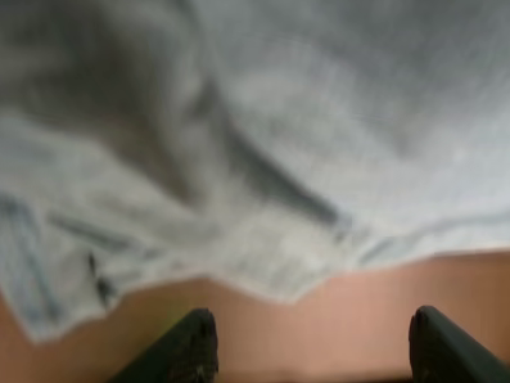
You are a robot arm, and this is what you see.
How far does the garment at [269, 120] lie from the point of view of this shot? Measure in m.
0.133 m.
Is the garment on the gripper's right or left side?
Left.
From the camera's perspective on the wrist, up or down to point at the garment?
Up.
